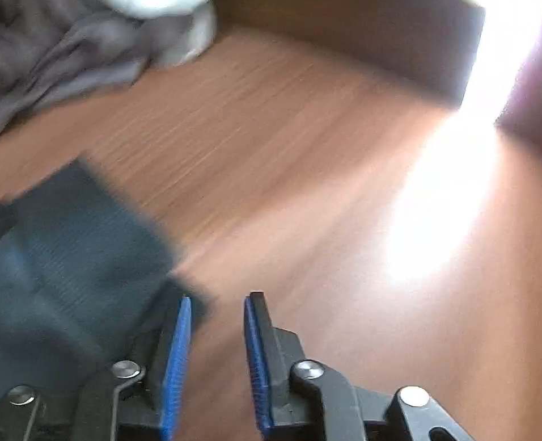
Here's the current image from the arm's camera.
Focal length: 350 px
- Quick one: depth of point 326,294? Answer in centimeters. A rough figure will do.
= 13
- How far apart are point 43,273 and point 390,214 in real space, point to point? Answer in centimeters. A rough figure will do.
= 15
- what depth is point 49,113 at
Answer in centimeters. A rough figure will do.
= 23
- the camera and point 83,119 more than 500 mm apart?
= No.
